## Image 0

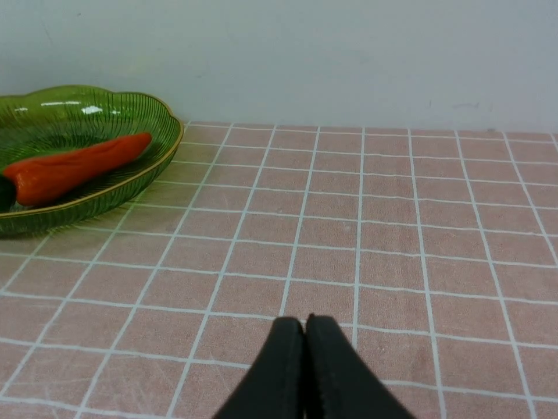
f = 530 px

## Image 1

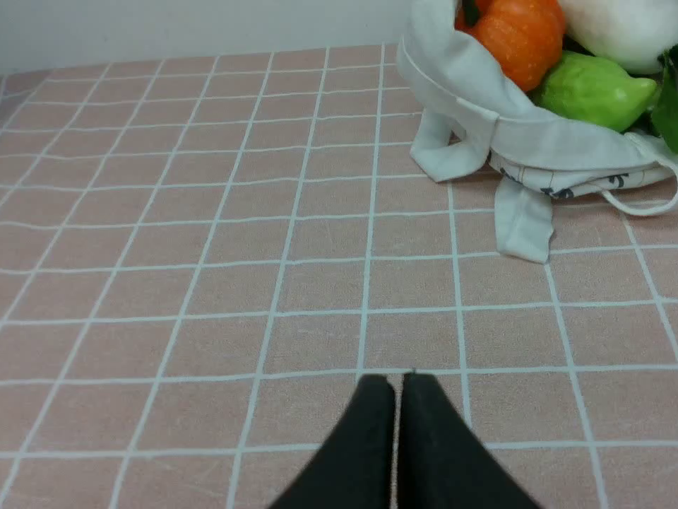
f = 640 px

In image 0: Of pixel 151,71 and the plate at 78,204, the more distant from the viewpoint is pixel 151,71.
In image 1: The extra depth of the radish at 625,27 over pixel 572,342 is 2 in.
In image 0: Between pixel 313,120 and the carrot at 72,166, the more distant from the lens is pixel 313,120.
